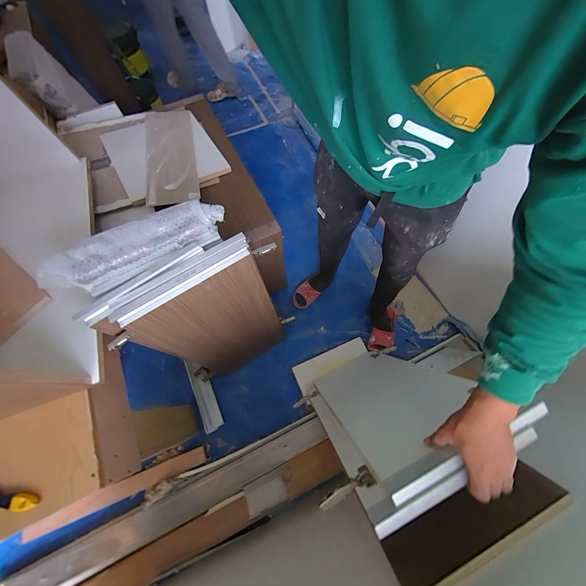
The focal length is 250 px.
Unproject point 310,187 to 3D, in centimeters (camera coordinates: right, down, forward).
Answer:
(11.1, -67.5, 157.8)

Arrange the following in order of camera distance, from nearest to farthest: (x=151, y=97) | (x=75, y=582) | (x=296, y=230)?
1. (x=75, y=582)
2. (x=296, y=230)
3. (x=151, y=97)

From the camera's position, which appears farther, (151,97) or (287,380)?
(151,97)

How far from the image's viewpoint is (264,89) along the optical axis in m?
1.999

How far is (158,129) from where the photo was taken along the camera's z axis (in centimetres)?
104.1

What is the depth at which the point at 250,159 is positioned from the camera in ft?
5.705

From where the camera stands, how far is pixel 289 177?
1.652 meters

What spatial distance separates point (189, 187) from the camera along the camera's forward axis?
0.918 m

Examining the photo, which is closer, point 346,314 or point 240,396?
point 240,396

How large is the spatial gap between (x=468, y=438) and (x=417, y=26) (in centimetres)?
50.0

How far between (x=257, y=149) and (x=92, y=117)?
98.2 centimetres

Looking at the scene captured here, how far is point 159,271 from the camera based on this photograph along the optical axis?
0.571m

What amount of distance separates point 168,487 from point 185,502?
0.095 m

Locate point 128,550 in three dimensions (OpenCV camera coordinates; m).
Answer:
(-0.593, 0.927, 0.888)

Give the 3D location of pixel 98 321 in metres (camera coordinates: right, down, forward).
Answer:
(-0.462, 0.067, 0.584)

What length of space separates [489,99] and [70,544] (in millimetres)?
1676

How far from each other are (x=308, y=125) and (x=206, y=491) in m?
2.138

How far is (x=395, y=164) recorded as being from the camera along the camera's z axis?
14.21 inches

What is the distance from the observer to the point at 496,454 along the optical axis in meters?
0.371

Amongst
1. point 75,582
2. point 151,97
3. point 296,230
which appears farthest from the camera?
point 151,97

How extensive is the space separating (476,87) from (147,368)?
1.479 metres

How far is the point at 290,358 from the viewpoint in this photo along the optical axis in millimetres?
1221

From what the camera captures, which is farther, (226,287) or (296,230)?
(296,230)
